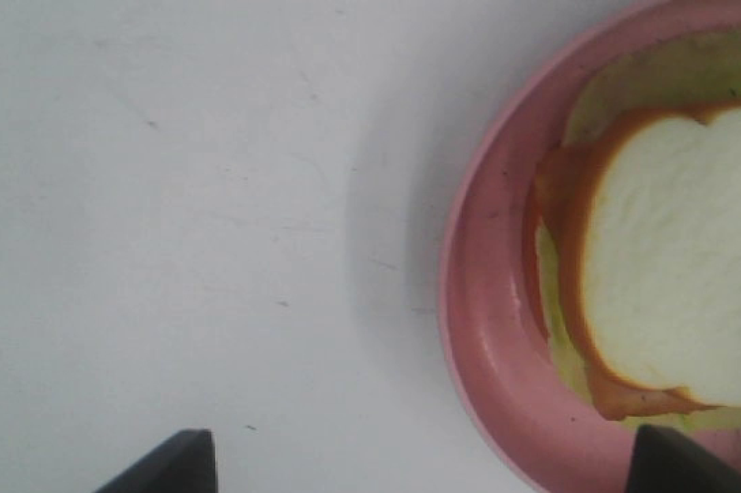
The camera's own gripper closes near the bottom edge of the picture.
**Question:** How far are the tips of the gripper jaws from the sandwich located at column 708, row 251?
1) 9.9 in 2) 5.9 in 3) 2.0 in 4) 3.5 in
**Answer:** 2)

